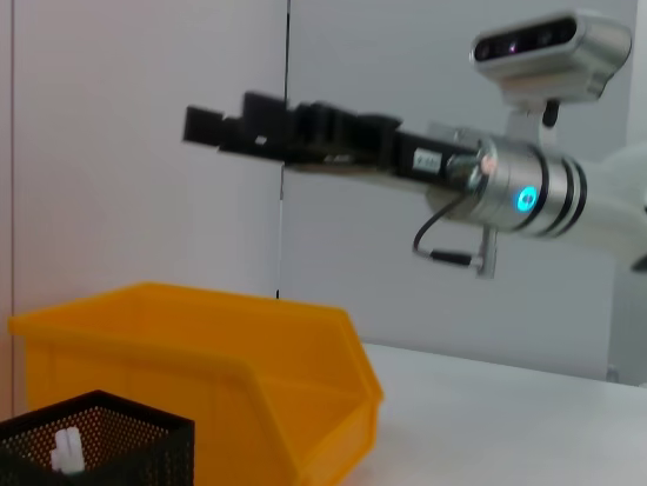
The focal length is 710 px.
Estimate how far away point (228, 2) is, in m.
0.764
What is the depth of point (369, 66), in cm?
85.5
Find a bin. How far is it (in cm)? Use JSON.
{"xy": [201, 373], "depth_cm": 42.2}
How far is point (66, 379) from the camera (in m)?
0.466
